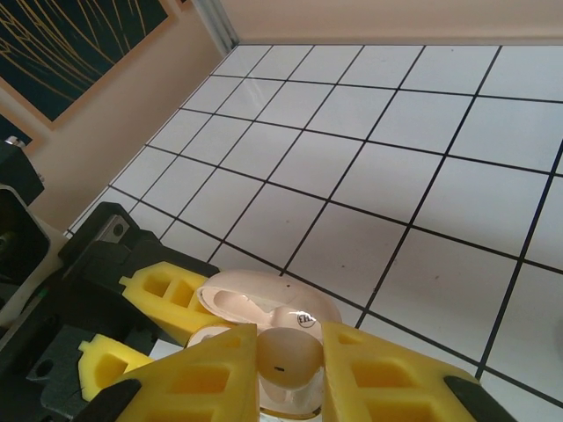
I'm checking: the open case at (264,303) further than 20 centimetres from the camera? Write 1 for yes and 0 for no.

0

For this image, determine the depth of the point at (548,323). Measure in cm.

That's 26.7 centimetres.

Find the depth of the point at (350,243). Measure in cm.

The camera is 37.1 centimetres from the point at (350,243).

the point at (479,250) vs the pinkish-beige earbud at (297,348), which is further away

It would be the point at (479,250).

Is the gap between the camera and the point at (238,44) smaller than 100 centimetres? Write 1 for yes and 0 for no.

1

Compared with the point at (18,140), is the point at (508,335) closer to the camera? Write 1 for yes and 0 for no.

1

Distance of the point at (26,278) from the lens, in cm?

It's about 12.1 centimetres away.

